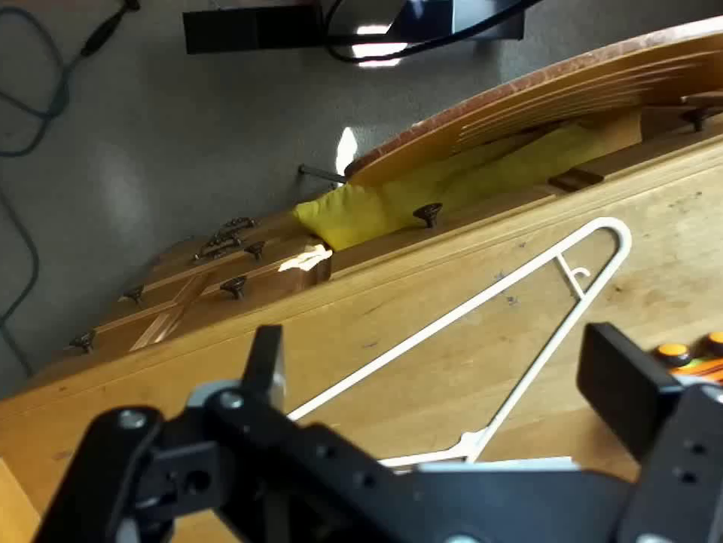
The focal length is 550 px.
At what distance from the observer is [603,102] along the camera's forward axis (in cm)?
58.3

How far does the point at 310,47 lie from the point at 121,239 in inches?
23.30

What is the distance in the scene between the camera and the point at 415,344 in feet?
1.615

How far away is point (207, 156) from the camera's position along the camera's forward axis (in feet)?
3.859

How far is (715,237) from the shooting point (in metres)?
0.471

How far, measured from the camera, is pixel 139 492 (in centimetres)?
8.9

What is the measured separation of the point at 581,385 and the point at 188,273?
73.2cm

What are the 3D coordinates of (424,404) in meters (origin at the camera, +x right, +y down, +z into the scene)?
(0.057, 0.123, 0.513)

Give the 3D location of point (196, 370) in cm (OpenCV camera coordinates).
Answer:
(-15.2, 9.1, 49.8)

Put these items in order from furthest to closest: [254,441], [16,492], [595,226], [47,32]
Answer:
1. [47,32]
2. [16,492]
3. [595,226]
4. [254,441]

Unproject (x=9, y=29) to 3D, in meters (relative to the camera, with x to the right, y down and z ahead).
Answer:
(-0.718, -0.494, 1.093)

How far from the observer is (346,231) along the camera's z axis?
720mm

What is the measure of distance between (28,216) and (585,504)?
1375 millimetres

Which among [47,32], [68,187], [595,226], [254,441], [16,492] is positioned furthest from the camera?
[68,187]

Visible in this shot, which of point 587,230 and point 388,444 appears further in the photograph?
point 388,444

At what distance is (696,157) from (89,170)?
1.134 meters

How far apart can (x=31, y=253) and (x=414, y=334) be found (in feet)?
3.609

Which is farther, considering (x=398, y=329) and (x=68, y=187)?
(x=68, y=187)

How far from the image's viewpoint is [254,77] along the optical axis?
3.701ft

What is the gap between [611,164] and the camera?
512 mm

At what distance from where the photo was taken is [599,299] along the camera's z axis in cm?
48.5

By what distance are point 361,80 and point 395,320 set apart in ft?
2.539

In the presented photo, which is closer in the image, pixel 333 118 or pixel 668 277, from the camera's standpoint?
pixel 668 277
